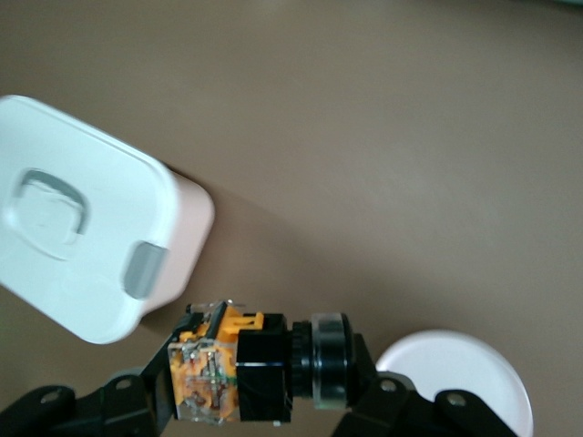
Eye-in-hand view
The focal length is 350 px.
If I'm looking through this camera, how far away is the spot at pixel (549, 45)? Tell me briefly. Depth: 41.9 cm.
How far does the spot at pixel (547, 281) sit from the orange switch at (246, 368)? Tell me briefly. approx 43.4 cm
Is the spot at pixel (493, 399) farther from the camera than the orange switch at (246, 368)? yes
What depth does the camera see the spot at pixel (547, 281) at? Tell me briefly. Approximately 41.5 cm.
the spot at pixel (119, 409) or the spot at pixel (11, 184) nearer to camera
Tell me briefly. The spot at pixel (119, 409) sits closer.
Is the spot at pixel (517, 145) nearer the camera than the spot at pixel (46, 14) is? yes
How much is the distance from the spot at pixel (46, 14) to the spot at pixel (549, 45)? Tell me briefly. Close to 82.0 cm.
